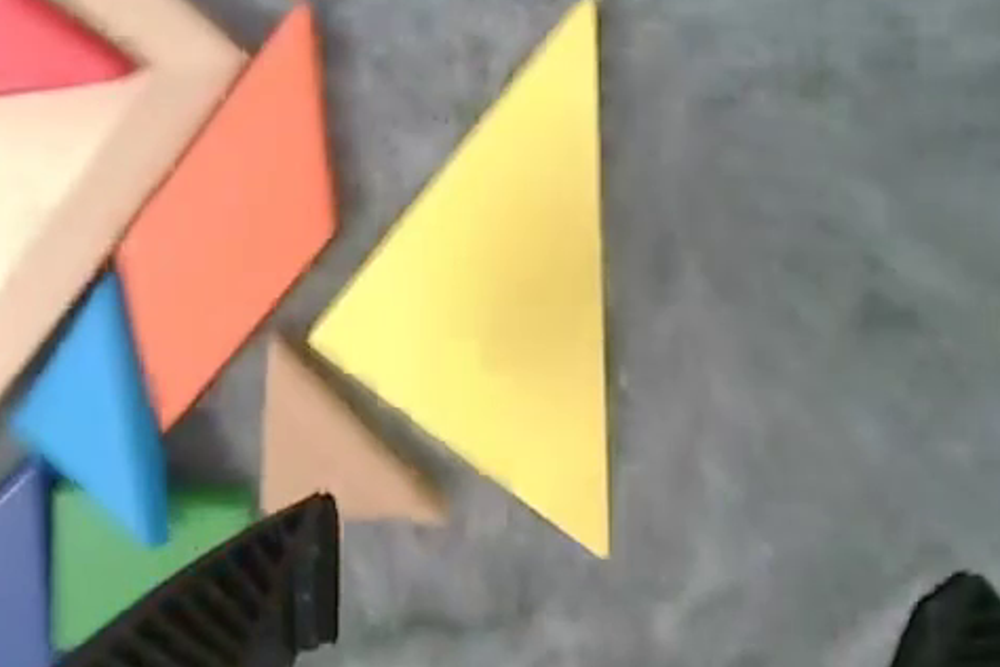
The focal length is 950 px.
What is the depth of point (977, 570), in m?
0.186
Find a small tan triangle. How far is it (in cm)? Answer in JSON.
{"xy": [319, 446], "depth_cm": 17.2}
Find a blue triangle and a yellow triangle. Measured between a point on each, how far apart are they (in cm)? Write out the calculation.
Blue triangle: at (85, 416), depth ~ 16.2 cm
Yellow triangle: at (469, 321), depth ~ 16.0 cm
Offset in the image plane ~ 6.7 cm
Depth offset = 16.2 - 16.0 = 0.2 cm
Straight-line distance = sqrt(offset in the image plane**2 + depth offset**2) = sqrt(6.7**2 + 0.2**2) = 6.7 cm
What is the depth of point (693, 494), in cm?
17.9
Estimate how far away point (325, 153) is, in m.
0.150
